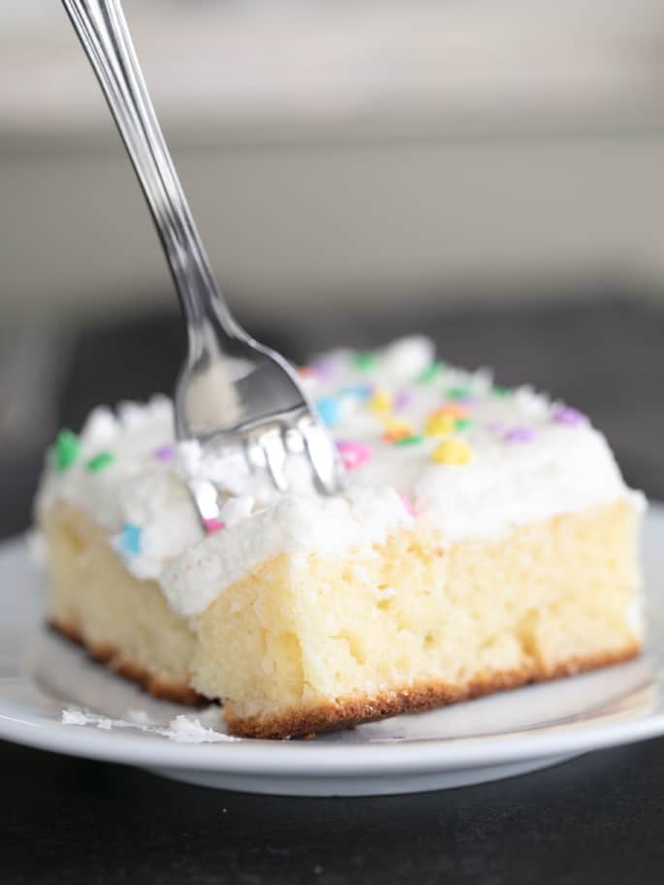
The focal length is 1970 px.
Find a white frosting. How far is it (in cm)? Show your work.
Position in the image: (371, 487)
Edge pixels: (42, 511), (604, 443)
Size in the image = sqrt((604 - 42)**2 + (511 - 443)**2) = 566 px
True size ~ 8.0 cm
Distance from the camera = focal length * true size / size in the image = 1970 * 8.0 / 566 = 27.8 cm
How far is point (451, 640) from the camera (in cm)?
27.2
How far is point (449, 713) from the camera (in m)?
0.27
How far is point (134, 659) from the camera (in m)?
0.29
